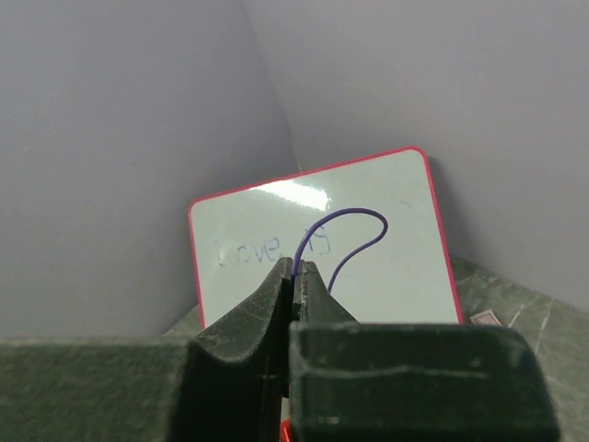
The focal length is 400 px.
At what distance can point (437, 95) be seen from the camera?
54.2 centimetres

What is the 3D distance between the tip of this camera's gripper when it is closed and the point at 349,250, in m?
0.480

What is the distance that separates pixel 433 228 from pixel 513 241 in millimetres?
138

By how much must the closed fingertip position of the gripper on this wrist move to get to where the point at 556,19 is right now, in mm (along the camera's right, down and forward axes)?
(263, -221, 236)

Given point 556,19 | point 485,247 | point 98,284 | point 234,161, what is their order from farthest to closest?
point 234,161 → point 98,284 → point 485,247 → point 556,19

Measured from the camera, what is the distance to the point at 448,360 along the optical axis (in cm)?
3.2

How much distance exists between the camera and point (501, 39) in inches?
17.14

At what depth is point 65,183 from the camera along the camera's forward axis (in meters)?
0.608

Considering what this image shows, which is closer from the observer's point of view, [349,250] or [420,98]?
[420,98]

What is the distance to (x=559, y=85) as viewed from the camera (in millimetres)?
420

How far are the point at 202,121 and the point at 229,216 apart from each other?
18.5 cm

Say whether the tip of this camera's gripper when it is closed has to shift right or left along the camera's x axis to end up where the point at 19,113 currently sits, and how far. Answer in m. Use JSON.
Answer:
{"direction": "left", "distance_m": 0.366}

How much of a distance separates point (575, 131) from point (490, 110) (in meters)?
0.101

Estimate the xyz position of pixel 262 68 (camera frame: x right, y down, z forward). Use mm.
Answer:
(-61, -298, 781)

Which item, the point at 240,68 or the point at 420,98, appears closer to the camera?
the point at 420,98

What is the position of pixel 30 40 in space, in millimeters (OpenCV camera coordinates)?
(-340, -234, 526)

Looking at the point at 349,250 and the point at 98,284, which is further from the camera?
the point at 98,284

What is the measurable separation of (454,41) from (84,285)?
665 millimetres

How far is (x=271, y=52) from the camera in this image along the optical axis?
744 millimetres

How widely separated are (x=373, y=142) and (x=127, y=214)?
0.440 meters

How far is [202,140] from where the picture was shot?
0.741 m

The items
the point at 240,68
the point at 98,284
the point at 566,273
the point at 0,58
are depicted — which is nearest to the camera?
the point at 0,58

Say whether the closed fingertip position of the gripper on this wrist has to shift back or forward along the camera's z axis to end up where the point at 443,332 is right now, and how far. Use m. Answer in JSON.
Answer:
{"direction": "back", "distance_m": 0.116}

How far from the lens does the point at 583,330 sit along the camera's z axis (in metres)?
0.559

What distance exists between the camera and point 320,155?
33.21 inches

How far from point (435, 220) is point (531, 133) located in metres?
0.172

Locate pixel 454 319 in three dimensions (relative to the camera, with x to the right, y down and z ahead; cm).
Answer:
(23.0, 14.1, 56.2)
